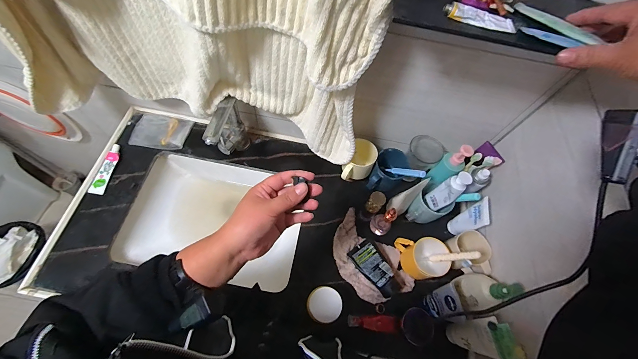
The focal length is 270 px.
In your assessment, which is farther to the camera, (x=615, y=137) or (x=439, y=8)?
(x=439, y=8)

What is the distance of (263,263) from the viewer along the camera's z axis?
780 mm

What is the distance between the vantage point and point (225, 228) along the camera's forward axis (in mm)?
350

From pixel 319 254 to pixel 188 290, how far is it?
378 millimetres

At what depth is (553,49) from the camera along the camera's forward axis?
0.316 m

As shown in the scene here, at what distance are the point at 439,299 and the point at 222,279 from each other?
456 mm

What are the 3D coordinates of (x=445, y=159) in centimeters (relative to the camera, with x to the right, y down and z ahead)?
(30.5, -4.9, 65.8)

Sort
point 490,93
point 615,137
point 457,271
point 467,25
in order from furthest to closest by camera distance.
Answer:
point 457,271, point 490,93, point 467,25, point 615,137

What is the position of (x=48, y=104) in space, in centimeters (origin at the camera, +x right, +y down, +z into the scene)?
(-60.8, -17.0, 61.5)

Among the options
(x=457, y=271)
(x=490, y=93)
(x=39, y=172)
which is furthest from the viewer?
(x=39, y=172)

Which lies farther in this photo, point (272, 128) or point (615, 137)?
point (272, 128)

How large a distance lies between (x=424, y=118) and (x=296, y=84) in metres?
0.325

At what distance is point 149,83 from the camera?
24.71 inches

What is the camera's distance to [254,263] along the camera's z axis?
2.546 ft

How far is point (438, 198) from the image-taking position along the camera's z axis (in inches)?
25.28

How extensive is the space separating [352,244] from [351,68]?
0.408 m

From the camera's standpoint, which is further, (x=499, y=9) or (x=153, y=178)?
(x=153, y=178)

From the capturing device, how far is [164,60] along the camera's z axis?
22.70 inches

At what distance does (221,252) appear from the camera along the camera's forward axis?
1.105ft

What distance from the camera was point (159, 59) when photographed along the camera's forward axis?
58.1 centimetres

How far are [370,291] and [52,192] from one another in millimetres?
1670

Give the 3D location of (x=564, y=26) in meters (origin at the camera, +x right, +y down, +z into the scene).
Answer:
(0.294, -0.184, 0.328)

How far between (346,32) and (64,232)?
2.490 ft
